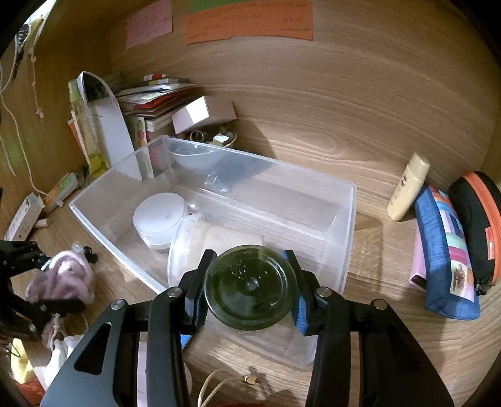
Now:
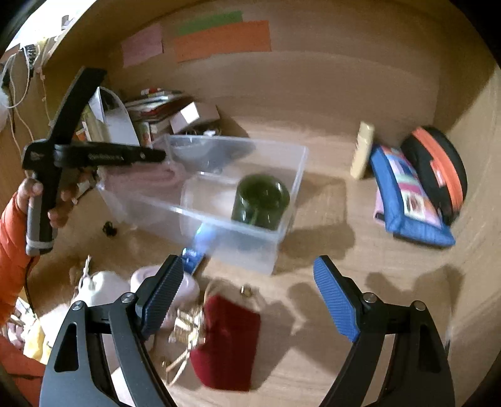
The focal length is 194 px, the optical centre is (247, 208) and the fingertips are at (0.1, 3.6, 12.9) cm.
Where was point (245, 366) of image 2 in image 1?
out of view
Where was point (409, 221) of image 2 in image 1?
[451, 302]
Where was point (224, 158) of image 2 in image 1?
[236, 173]
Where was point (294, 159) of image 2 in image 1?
[333, 196]
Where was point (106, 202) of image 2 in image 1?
[84, 223]
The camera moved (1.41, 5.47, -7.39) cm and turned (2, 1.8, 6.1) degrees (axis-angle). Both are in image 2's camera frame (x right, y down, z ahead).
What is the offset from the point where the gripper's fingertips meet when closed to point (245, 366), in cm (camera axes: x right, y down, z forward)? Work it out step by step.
In image 1: out of view, so can't triangulate
Depth by eye: about 11.5 cm
Right of the camera: about -0.1 cm
Down from the camera: about 12.5 cm
From the fingertips = (right, down, depth) - fingertips = (-0.1, 12.5, 11.5) - (0.1, 3.6, 12.9) = (-0.2, 8.9, -1.4) cm
Would closing now pinch that exact spot? no
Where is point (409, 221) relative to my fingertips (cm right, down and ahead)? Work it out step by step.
In image 1: (451, 302)
Lens distortion: too large to triangulate
Depth by eye: about 16.1 cm
Right of the camera: about 18.2 cm
Down from the camera: about 1.5 cm
From the fingertips = (right, down, depth) - fingertips = (18.2, 1.5, 16.1) - (0.1, 3.6, 12.9) = (18.1, -2.1, 3.2) cm
Would closing now pinch that exact spot? no
